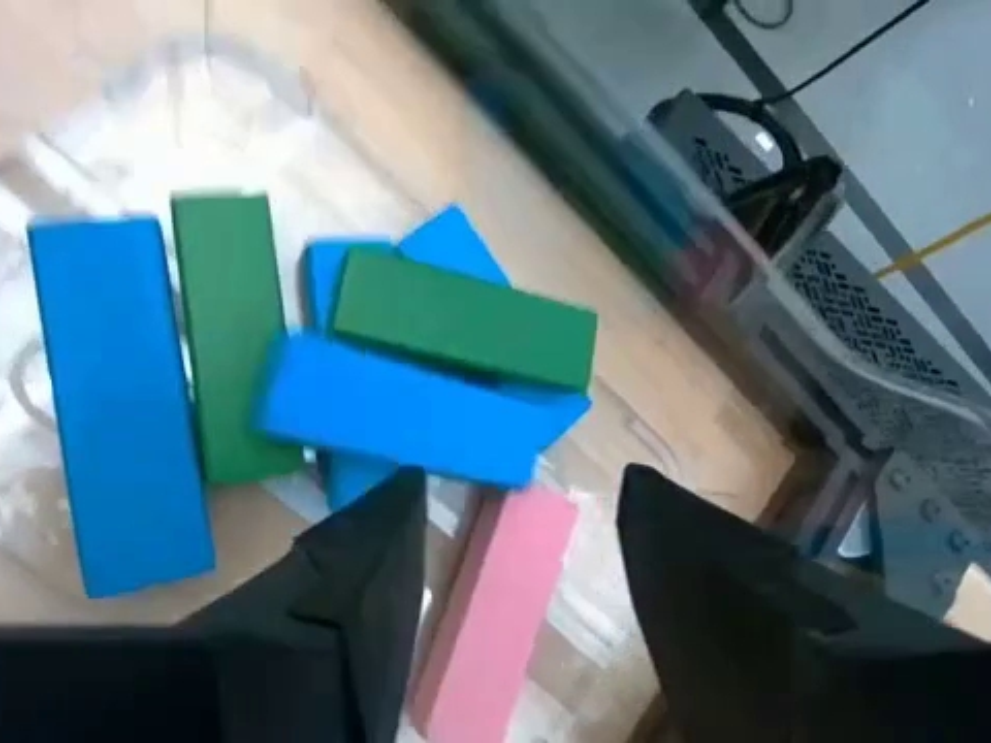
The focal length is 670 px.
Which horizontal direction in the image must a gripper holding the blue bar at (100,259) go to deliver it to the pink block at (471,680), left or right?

right

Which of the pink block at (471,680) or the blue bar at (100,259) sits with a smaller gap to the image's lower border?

the pink block

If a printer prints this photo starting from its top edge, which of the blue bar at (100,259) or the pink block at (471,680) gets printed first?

the blue bar

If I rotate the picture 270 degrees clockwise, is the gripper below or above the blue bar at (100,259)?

above

